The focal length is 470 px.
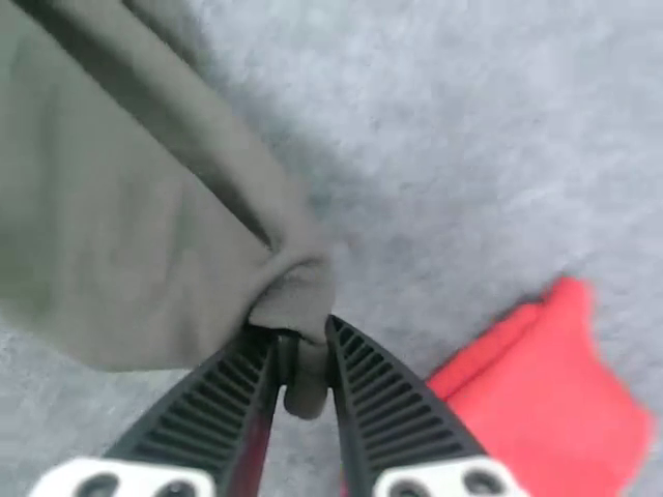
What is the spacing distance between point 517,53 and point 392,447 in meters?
0.270

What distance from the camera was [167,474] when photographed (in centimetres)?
7.1

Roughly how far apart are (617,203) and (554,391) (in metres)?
0.140

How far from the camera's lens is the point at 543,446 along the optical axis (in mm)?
272

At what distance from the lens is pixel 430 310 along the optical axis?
0.268 meters

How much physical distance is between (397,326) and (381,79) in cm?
13.5

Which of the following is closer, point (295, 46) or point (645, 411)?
point (295, 46)

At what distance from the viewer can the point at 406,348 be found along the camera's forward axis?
0.862 feet

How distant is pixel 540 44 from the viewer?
0.290 metres

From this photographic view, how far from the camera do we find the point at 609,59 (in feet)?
1.017

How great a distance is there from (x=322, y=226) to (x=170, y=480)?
17.9 cm

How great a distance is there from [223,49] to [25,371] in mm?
169

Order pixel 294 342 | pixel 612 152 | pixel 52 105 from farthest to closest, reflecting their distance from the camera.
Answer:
pixel 612 152 → pixel 52 105 → pixel 294 342

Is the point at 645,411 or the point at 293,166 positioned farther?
the point at 645,411

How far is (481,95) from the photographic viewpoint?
0.905 feet

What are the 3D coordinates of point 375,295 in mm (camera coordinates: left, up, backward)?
(-18, -26, -255)

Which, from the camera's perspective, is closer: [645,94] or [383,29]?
[383,29]

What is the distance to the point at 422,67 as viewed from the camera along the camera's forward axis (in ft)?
0.856

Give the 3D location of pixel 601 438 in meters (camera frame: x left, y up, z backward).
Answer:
(-0.157, -0.115, -0.285)

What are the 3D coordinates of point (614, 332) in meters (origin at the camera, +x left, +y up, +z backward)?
(-0.186, -0.057, -0.320)

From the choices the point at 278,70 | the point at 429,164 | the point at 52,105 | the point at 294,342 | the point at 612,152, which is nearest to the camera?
the point at 294,342

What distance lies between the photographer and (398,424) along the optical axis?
9.2cm

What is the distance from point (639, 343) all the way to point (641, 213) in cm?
9.1
